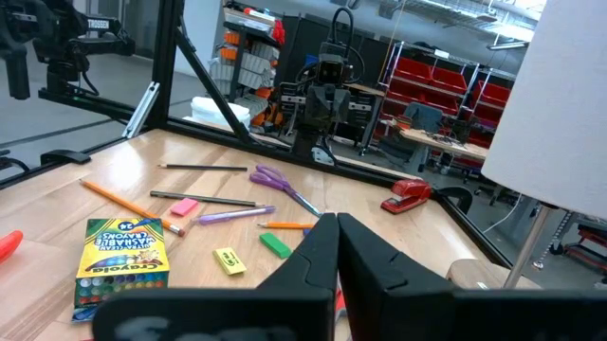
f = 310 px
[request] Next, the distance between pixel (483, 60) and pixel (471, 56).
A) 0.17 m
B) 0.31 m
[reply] A)
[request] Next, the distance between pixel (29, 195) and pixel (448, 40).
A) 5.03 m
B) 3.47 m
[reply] A)
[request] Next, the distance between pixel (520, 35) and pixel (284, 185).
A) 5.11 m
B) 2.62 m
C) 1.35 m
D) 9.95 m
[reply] A)
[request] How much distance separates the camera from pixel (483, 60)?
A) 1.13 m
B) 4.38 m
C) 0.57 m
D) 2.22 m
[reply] B)
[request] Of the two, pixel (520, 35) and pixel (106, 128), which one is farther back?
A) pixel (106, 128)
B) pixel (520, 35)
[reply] B)
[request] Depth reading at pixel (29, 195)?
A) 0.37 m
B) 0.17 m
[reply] A)
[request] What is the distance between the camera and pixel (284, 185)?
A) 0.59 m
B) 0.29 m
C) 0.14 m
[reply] A)
